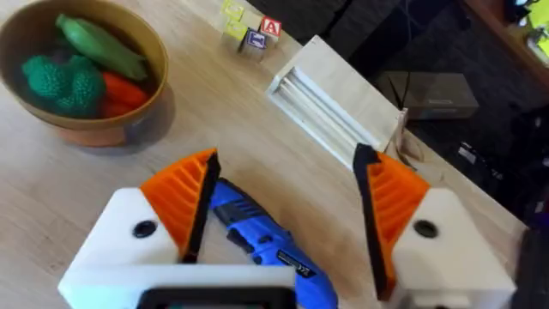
| the spot at (384, 270) → the screwdriver at (266, 239) length (inches) | 10 |
| the screwdriver at (266, 239) depth (inches) | 14 |
| closer: the spot at (193, 106) or the spot at (384, 270) | spot at (384, 270) |
| depth reading for the spot at (45, 116) (inches) | 11 |
| range delta the spot at (328, 133) minus the spot at (86, 85) (inches) | 8 |
